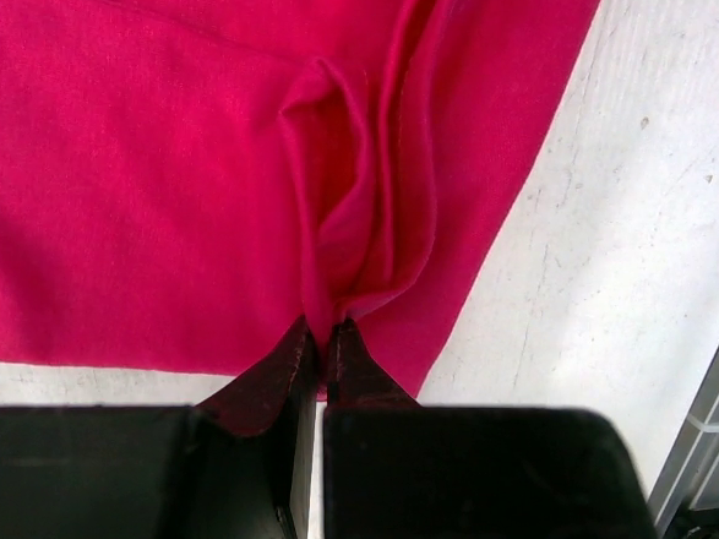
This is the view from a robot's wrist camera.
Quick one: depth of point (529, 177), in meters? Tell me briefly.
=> Point (529, 177) appears at a camera distance of 0.16 meters.
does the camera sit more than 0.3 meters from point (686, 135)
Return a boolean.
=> false
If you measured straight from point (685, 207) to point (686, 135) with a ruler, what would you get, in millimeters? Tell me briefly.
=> A straight line from point (685, 207) to point (686, 135) would be 28 millimeters long.
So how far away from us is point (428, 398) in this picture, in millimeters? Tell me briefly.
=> In this image, the depth of point (428, 398) is roughly 198 millimeters.
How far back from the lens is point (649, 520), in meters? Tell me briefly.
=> Measured from the camera, point (649, 520) is 0.03 meters away.
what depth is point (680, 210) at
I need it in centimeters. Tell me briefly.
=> From the viewpoint of this photo, point (680, 210) is 18 centimeters away.
